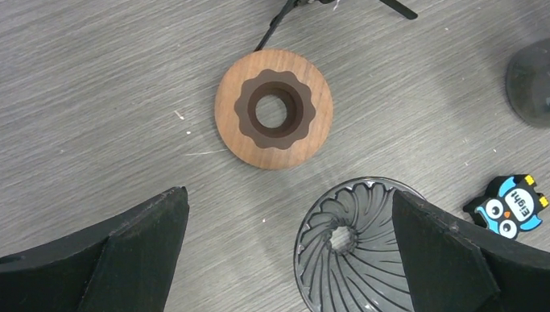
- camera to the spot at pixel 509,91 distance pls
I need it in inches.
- Around 13.2 inches.
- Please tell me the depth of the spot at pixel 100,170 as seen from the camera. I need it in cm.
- Around 30.4 centimeters.
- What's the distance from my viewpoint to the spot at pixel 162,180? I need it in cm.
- Around 30.8 centimeters.
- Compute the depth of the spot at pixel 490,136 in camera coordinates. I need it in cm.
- Around 33.6 centimeters.
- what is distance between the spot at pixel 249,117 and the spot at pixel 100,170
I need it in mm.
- Around 136 millimeters.
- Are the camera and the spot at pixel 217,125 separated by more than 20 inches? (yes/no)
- No.
